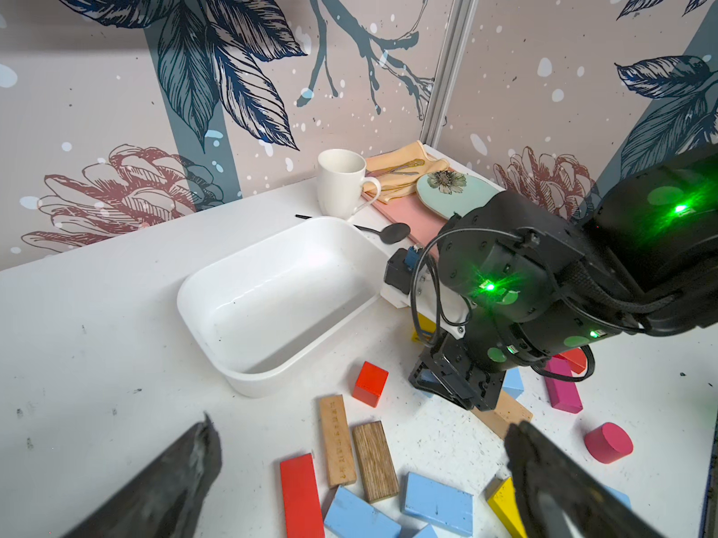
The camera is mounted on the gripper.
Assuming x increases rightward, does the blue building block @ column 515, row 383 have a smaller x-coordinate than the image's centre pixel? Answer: no
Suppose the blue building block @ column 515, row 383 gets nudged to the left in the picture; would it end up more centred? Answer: yes
